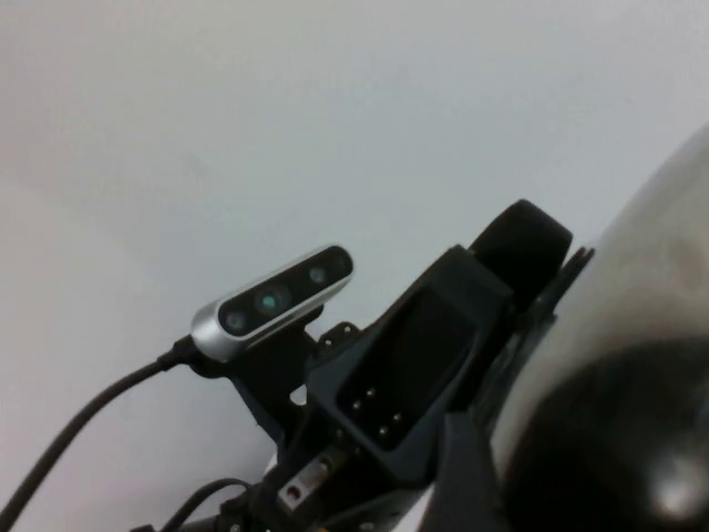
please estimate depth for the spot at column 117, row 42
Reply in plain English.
The distance from the camera to the spot at column 117, row 42 is 563 mm.

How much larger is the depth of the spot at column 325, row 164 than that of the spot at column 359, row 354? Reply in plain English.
Subtracting the depth of the spot at column 359, row 354 from that of the spot at column 325, row 164 gives 398 mm.

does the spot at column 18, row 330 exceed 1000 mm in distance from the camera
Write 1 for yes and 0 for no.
0

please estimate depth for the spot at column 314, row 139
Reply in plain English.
From where the picture was taken, the spot at column 314, row 139 is about 580 mm away.

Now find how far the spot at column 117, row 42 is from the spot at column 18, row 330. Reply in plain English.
Measured in 3D, the distance from the spot at column 18, row 330 to the spot at column 117, row 42 is 271 mm.

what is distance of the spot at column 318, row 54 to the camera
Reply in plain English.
The camera is separated from the spot at column 318, row 54 by 560 mm.

